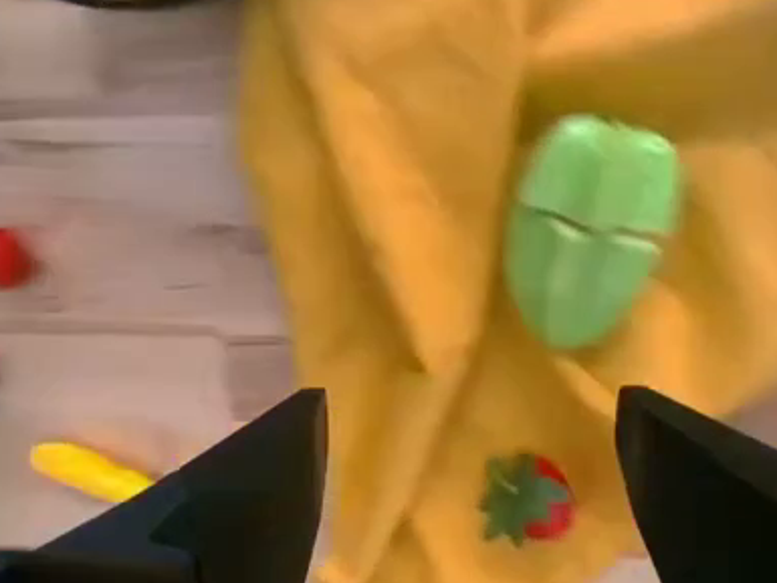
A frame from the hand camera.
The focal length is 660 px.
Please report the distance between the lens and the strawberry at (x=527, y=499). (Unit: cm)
Close to 25.2 centimetres.
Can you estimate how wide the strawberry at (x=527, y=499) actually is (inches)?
1.5 inches wide.
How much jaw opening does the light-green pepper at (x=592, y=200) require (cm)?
About 5.1 centimetres.
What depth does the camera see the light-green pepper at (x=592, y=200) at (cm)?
Estimated at 21.7 centimetres.
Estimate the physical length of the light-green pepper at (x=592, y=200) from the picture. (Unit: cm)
My estimate is 8.1 centimetres.
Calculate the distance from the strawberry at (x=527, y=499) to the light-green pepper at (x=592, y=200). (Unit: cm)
The distance is about 11.6 centimetres.
